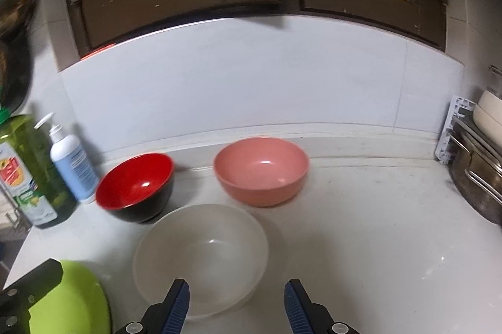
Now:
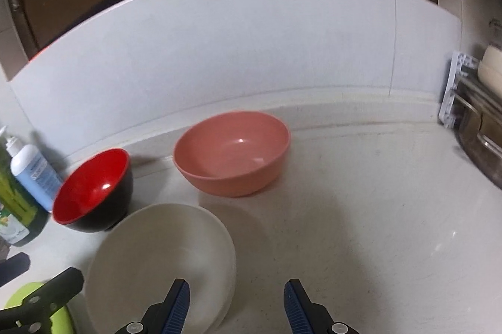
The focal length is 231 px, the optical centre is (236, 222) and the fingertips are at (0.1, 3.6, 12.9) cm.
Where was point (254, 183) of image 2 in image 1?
[276, 197]
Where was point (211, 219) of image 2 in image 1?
[251, 220]
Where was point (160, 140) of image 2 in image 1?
[196, 153]
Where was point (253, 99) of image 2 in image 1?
[279, 128]
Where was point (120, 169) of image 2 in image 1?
[165, 171]
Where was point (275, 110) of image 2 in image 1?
[296, 140]
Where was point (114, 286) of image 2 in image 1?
[155, 270]
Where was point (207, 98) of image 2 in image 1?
[242, 122]
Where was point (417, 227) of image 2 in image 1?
[408, 247]
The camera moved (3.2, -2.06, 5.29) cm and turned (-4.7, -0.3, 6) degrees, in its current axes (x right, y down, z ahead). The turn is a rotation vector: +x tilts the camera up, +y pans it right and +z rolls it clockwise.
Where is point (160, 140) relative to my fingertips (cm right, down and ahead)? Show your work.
Same point in image 1: (196, 153)
Lens distortion: too large to triangulate
Estimated depth ≈ 31.0 cm
Right of the camera ≈ -11.1 cm
Down from the camera ≈ -12.0 cm
Offset = (right, down, depth) − fingertips = (-11.1, -12.0, 31.0) − (0.1, 3.6, 12.9) = (-11.2, -15.6, 18.1) cm
Is that point where the fingertips would close? no
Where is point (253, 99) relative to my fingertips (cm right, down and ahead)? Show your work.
Same point in image 1: (279, 128)
Lens distortion: too large to triangulate
Estimated depth ≈ 28.7 cm
Right of the camera ≈ 2.3 cm
Down from the camera ≈ -17.1 cm
Offset = (right, down, depth) − fingertips = (2.3, -17.1, 28.7) − (0.1, 3.6, 12.9) = (2.2, -20.7, 15.8) cm
Is that point where the fingertips would close? no
